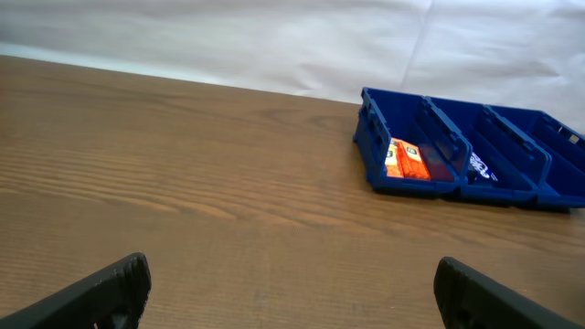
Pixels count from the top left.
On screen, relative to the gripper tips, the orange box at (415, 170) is higher.
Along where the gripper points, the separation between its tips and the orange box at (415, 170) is 28.3 cm.
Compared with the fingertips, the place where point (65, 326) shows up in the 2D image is lower.
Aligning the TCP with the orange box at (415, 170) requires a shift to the right.
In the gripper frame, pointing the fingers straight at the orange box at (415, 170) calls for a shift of 15.1 cm to the right and 10.5 cm down.
